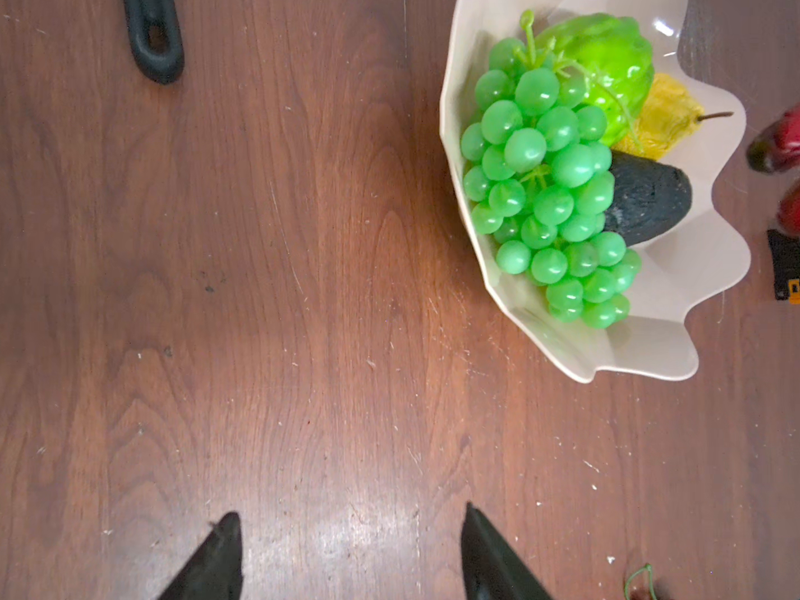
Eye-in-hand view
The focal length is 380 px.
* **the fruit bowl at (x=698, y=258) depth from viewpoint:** 264 mm
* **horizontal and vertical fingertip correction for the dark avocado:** right 185 mm, up 47 mm
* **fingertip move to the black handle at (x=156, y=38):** left 92 mm, up 116 mm, forward 157 mm
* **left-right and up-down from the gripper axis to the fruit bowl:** right 244 mm, up 1 mm
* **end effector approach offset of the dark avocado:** 173 mm
